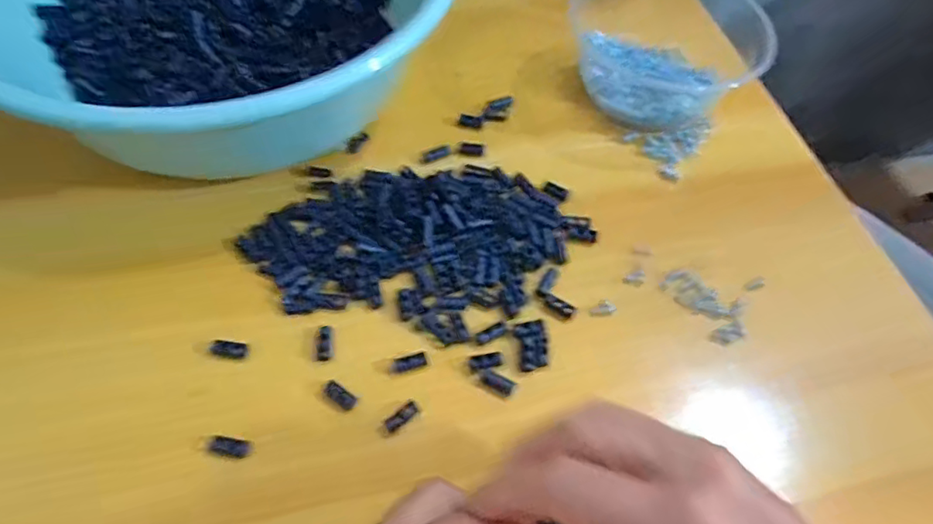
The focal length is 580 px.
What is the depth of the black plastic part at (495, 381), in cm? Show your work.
Endpoints: (479, 372), (513, 391)
Real span ≈ 2.1 cm
Apparent span = √((513 - 479)² + (391 - 372)²) = 39 px
Depth = focal length × real span / apparent span = 580 × 2.1 / 39 = 31.2 cm
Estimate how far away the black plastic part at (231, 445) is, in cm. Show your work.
Endpoints: (207, 443), (250, 451)
Real span ≈ 2.1 cm
Apparent span = √((250 - 207)² + (451 - 443)²) = 44 px
Depth = focal length × real span / apparent span = 580 × 2.1 / 44 = 27.7 cm
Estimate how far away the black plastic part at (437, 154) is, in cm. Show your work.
Endpoints: (419, 160), (451, 150)
Real span ≈ 2.2 cm
Apparent span = √((451 - 419)² + (160 - 150)²) = 34 px
Depth = focal length × real span / apparent span = 580 × 2.2 / 34 = 37.5 cm
